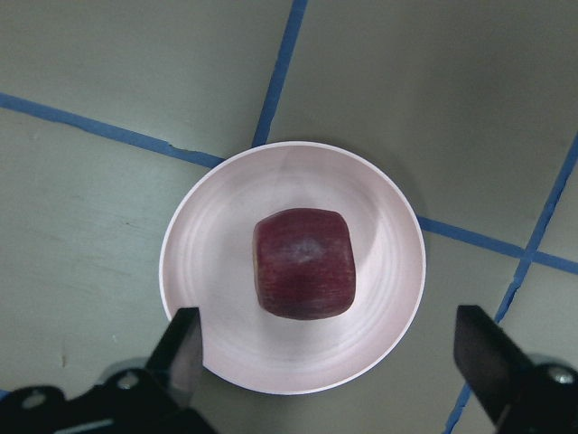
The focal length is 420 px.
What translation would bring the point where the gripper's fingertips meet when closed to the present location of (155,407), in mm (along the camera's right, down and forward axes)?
(-41, 2, -70)

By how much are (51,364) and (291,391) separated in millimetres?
197

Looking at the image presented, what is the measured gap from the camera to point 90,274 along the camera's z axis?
329 mm

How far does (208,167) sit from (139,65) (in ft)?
0.278

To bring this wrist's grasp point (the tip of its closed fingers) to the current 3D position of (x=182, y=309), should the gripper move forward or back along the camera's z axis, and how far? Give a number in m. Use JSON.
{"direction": "back", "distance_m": 0.018}

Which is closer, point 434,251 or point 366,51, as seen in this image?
point 366,51

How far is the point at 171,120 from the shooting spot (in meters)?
0.306

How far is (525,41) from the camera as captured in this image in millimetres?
308

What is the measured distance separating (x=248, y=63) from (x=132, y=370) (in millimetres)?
245

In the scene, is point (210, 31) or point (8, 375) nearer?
point (210, 31)

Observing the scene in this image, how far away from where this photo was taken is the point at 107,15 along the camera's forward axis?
288 mm

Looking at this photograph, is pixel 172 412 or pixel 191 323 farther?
pixel 191 323

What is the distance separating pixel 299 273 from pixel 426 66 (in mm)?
179

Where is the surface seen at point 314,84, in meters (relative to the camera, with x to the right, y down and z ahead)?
(0.013, -0.095, 0.307)

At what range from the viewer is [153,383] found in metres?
0.100

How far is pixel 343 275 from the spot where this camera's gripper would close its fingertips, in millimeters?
100

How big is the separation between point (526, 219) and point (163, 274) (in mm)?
286

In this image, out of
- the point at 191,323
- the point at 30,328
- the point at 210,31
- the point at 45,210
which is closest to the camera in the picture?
the point at 191,323

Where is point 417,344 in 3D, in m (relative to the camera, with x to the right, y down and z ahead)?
(0.104, 0.110, 0.361)

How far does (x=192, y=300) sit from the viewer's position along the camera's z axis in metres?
0.328

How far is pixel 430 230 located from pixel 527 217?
0.264 feet

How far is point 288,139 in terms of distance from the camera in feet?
1.031

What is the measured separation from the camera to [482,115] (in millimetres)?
319

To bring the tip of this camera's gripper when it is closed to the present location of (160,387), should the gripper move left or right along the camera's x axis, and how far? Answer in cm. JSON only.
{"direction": "left", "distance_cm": 4.4}

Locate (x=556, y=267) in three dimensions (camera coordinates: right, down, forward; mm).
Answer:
(217, 43, 351)

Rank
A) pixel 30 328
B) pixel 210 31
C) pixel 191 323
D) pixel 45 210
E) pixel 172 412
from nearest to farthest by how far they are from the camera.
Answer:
pixel 172 412, pixel 191 323, pixel 210 31, pixel 45 210, pixel 30 328

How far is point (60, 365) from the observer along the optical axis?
34.5cm
